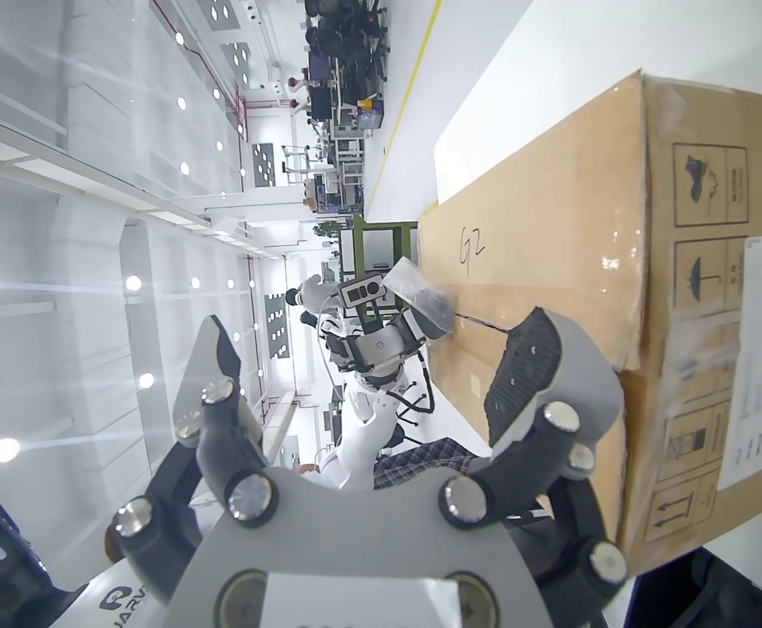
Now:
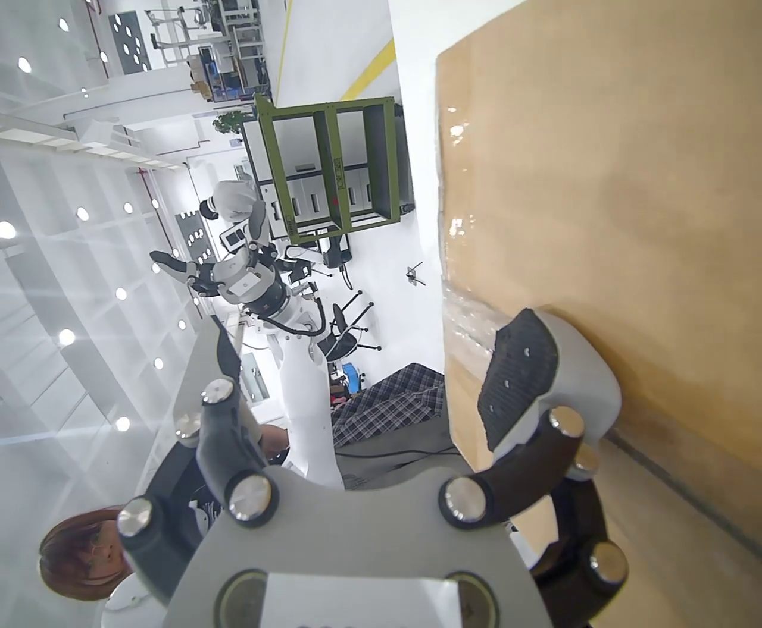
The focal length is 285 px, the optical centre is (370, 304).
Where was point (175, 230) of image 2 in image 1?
[261, 307]
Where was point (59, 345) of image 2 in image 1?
[138, 386]
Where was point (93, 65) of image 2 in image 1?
[234, 177]
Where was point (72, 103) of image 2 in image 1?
[213, 201]
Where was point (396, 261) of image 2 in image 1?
hidden
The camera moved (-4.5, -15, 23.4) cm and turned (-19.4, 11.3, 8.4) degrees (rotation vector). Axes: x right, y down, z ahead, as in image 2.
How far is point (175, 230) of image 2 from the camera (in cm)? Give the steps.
Same point in image 1: (261, 307)
Lens distortion: small
Without the rotation = (261, 307) rotated by (19.4, -11.3, -8.4) degrees = (177, 226)
Shift in y = 226 - 230 = -4 px, too small to triangulate
Depth ≈ 618.5 cm
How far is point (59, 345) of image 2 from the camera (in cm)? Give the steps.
Same point in image 1: (138, 386)
Lens distortion: too large to triangulate
Depth ≈ 457.2 cm
